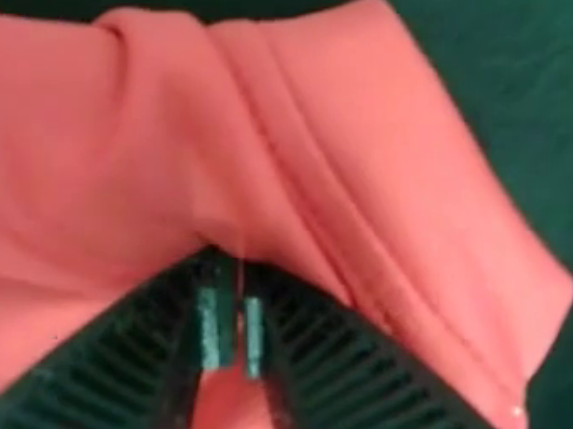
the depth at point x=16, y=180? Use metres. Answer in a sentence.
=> The camera is separated from point x=16, y=180 by 0.118 metres.
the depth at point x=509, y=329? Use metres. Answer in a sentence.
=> The camera is separated from point x=509, y=329 by 0.128 metres.
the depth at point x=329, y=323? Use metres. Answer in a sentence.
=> The camera is separated from point x=329, y=323 by 0.109 metres.
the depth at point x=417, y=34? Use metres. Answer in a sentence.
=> The camera is separated from point x=417, y=34 by 0.127 metres.
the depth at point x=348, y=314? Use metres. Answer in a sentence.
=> The camera is separated from point x=348, y=314 by 0.111 metres.
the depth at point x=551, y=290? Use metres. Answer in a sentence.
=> The camera is separated from point x=551, y=290 by 0.131 metres.
